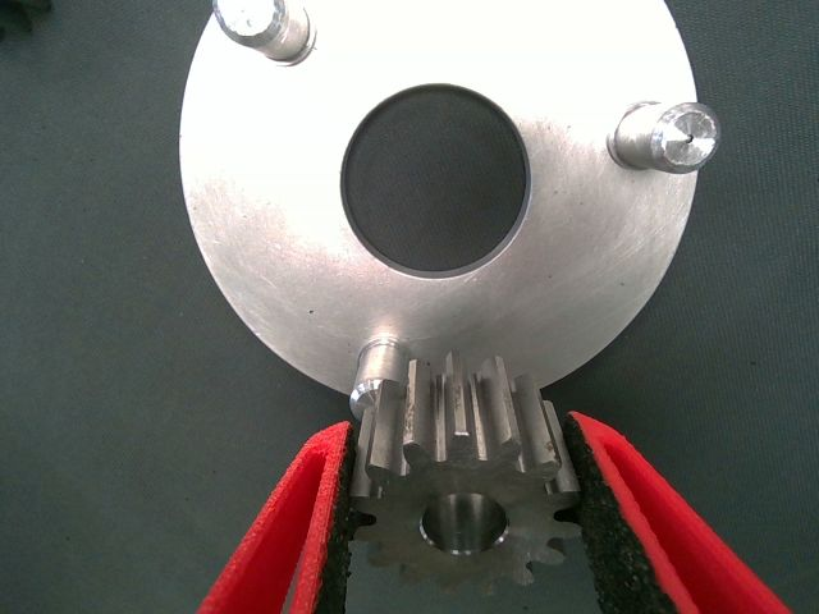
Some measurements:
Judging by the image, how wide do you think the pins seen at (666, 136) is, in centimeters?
1.4cm
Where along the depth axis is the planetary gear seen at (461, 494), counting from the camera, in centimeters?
8.7cm
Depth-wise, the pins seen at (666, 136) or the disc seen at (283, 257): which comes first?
the pins
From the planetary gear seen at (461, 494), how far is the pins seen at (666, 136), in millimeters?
81mm
